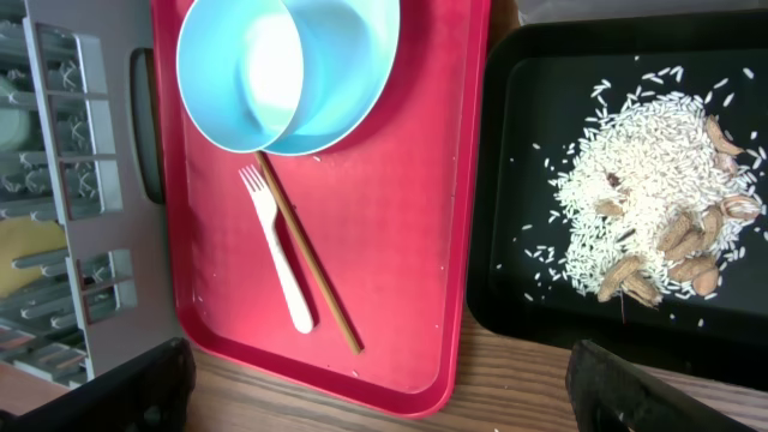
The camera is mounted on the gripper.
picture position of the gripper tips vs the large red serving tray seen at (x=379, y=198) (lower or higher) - Lower
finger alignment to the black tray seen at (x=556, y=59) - 11 cm right, 6 cm up
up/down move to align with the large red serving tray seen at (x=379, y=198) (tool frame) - 5 cm down
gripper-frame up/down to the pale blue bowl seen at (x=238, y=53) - 6 cm up
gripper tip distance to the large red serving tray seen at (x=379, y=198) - 22 cm
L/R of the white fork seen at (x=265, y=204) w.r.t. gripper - Left
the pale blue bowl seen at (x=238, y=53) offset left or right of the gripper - 12 cm left
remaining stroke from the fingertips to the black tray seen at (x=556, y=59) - 19 cm
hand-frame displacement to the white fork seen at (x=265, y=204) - 10 cm left, 7 cm down, 25 cm forward
